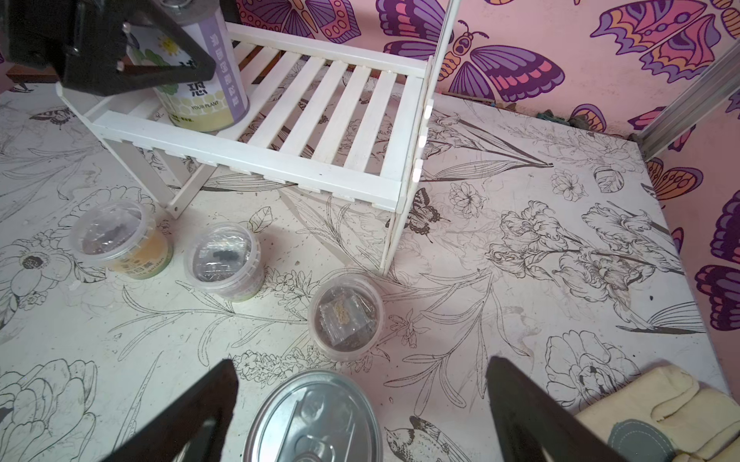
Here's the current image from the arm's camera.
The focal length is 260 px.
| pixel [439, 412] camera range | 0.253 meters |
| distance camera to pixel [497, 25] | 0.458 meters |
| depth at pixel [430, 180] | 0.409 meters |
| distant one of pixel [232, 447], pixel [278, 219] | Pixel [278, 219] |
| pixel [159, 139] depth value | 0.224 meters |
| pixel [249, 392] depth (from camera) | 0.253 meters |
